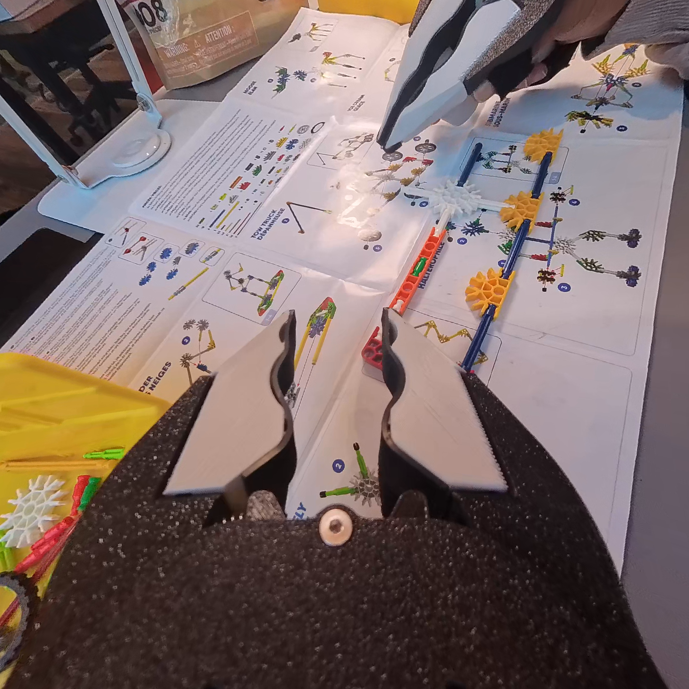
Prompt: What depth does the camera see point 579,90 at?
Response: Approximately 25.7 centimeters

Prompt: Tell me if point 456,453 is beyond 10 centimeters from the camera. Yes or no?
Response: No

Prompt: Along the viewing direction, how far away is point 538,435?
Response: Approximately 14.9 centimeters

